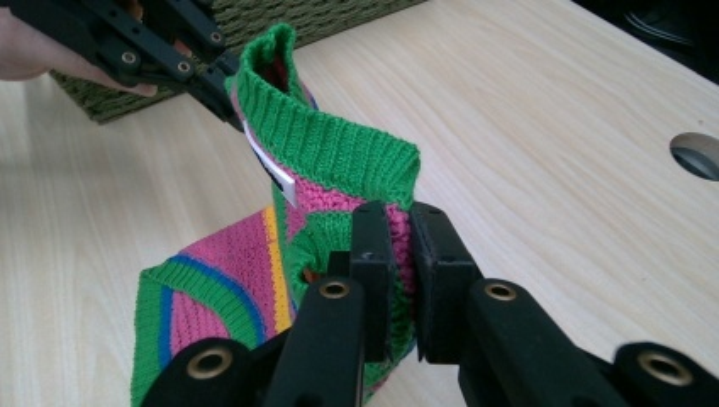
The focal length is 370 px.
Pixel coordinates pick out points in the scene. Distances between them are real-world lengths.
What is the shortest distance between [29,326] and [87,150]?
152mm

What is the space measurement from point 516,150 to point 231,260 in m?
0.232

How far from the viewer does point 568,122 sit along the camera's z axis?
0.309 meters

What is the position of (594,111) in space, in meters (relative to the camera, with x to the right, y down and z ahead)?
(0.203, -0.080, 0.314)

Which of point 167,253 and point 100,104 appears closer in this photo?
point 167,253

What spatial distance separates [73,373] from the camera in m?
0.223

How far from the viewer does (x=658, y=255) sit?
24.5cm

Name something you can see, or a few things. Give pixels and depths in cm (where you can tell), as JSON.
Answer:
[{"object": "green ribbed collar", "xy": [328, 141], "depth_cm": 12.7}, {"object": "white label", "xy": [268, 167]}]

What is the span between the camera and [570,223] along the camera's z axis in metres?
0.261

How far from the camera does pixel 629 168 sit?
0.282 meters

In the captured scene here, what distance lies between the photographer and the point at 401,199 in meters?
0.114

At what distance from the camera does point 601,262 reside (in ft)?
0.803

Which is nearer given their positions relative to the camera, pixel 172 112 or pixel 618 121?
pixel 618 121

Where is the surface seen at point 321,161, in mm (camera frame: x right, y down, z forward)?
(-13, -15, 129)

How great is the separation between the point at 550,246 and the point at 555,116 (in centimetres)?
12.7

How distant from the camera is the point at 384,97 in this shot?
33.5cm

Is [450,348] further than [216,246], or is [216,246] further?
[216,246]

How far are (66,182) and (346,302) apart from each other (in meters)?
0.335
